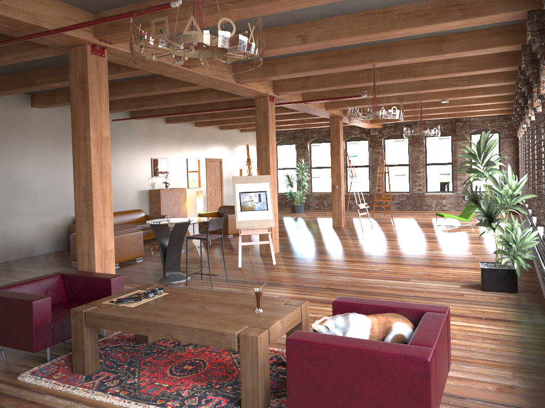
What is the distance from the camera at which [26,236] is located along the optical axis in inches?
384

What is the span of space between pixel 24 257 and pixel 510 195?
9022mm

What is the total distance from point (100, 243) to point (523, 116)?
28.7ft

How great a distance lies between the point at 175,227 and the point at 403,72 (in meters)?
4.53

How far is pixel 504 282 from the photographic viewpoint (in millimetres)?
5989

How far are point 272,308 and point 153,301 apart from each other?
1.07 metres

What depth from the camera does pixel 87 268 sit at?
17.2ft

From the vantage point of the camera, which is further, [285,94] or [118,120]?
[118,120]

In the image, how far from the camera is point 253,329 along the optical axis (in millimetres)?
3244

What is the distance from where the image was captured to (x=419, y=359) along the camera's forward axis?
2570 mm

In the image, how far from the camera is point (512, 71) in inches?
336

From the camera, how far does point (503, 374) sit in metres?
3.67

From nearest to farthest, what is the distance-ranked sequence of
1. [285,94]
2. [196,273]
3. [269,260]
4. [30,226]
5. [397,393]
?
[397,393], [196,273], [269,260], [285,94], [30,226]

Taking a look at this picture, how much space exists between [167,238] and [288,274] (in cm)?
197

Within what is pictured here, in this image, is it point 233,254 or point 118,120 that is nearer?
point 233,254

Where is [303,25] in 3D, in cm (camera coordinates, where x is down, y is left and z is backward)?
(-186, -36, -558)

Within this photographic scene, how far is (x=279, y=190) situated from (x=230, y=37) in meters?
16.9

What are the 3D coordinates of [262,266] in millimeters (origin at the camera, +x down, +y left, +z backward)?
(1450, 168, -8057)

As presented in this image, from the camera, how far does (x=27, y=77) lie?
25.3 feet

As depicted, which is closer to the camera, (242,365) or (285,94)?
(242,365)

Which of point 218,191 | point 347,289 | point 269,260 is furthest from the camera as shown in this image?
point 218,191

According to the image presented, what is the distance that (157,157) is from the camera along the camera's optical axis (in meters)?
13.5

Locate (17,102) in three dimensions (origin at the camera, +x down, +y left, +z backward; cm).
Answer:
(-162, 520, -962)
